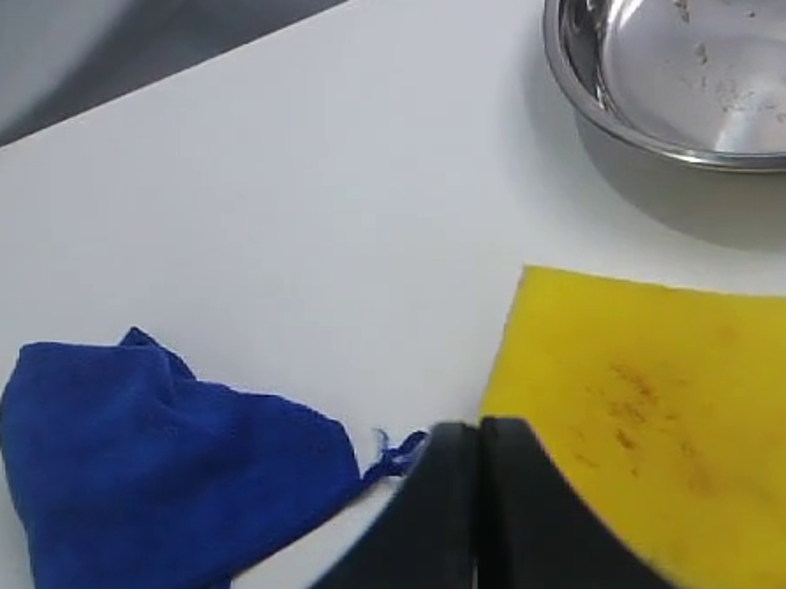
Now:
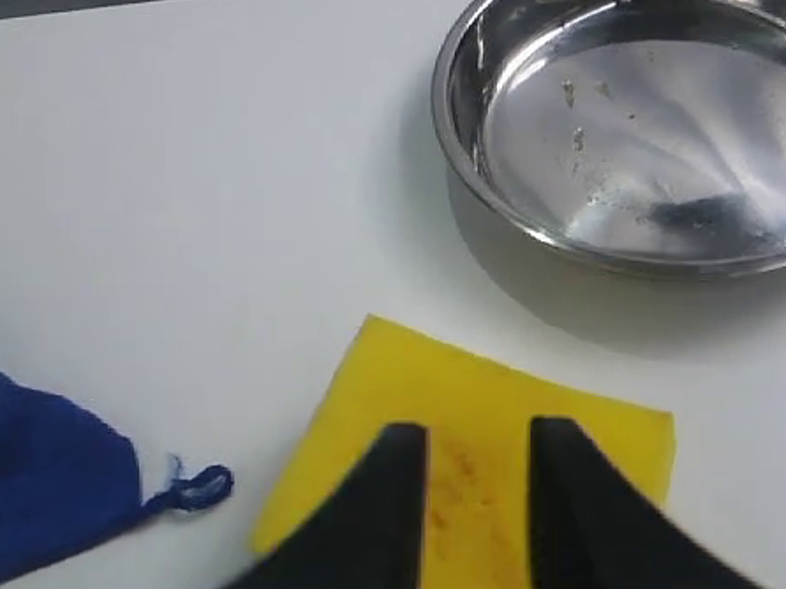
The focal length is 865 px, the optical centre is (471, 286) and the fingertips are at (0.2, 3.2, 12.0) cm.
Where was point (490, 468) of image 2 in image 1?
[668, 386]
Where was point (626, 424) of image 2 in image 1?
out of view
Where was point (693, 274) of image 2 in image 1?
out of view
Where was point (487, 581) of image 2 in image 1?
[683, 489]
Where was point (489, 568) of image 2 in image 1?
[683, 477]
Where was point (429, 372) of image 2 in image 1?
[592, 307]
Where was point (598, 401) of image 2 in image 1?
[764, 301]
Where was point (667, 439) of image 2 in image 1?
out of view
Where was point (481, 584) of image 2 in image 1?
[678, 493]
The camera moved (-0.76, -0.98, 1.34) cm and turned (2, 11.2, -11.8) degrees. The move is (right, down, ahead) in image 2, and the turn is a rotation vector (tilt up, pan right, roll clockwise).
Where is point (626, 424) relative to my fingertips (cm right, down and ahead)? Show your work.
Match in image 1: out of view, so can't triangulate
Depth ≈ 29.7 cm
Right of the camera = (x - centre x) · depth / focal length = (626 - 471) · 29.7 / 865 = 5.3 cm
Down from the camera = (y - centre y) · depth / focal length = (424 - 286) · 29.7 / 865 = 4.7 cm
Offset = (right, down, depth) - fingertips = (5.3, 4.7, 29.7) - (0.2, 3.2, 12.0) = (5.1, 1.5, 17.7) cm
Between the fingers? no
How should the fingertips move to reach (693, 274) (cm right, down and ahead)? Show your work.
Match in image 1: out of view, so can't triangulate
Depth ≈ 36.5 cm
Right of the camera = (x - centre x) · depth / focal length = (693 - 471) · 36.5 / 865 = 9.4 cm
Down from the camera = (y - centre y) · depth / focal length = (274 - 286) · 36.5 / 865 = -0.5 cm
Offset = (right, down, depth) - fingertips = (9.4, -0.5, 36.5) - (0.2, 3.2, 12.0) = (9.2, -3.7, 24.5) cm
Between the fingers? no
